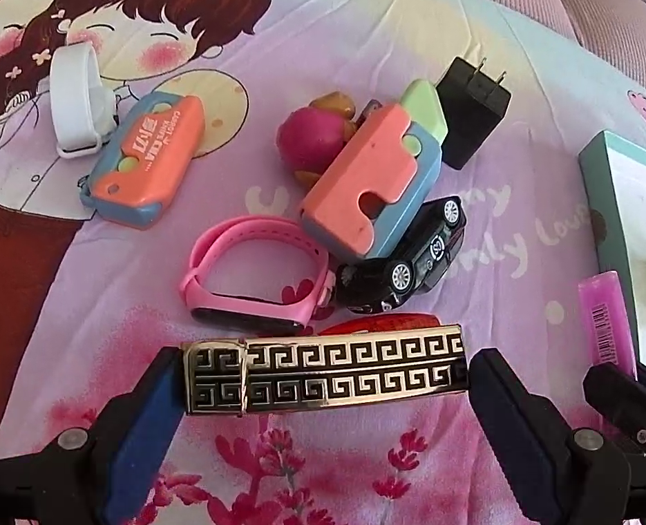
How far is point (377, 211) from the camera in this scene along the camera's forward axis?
0.556 feet

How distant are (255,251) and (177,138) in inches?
2.51

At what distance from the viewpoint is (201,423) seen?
15.3 centimetres

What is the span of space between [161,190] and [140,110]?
50 mm

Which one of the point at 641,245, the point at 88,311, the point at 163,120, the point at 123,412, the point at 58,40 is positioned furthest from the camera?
the point at 641,245

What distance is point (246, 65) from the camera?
0.745 feet

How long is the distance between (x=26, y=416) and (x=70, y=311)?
0.050m

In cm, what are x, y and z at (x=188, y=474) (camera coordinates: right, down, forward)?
(-5.1, 8.2, 14.3)

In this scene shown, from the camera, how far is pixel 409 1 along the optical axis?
0.957ft

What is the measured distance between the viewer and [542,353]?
0.645ft

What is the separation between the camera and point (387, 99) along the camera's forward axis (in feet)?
0.787

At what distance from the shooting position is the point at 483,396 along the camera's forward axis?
106 mm

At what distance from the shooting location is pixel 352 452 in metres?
0.161

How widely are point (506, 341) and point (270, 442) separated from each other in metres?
0.123

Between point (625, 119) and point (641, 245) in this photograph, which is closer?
point (641, 245)

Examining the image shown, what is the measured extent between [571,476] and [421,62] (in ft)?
0.874

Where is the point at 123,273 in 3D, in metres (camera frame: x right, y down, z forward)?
(-0.086, 0.006, 0.168)

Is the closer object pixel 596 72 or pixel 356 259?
pixel 356 259

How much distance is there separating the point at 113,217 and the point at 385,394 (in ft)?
0.456

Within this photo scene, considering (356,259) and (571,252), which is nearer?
(356,259)

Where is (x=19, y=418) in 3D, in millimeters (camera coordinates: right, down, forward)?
(-124, 65, 133)

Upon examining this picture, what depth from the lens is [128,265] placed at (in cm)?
17.0

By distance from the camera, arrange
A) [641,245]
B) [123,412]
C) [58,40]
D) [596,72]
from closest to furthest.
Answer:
[123,412] → [58,40] → [641,245] → [596,72]
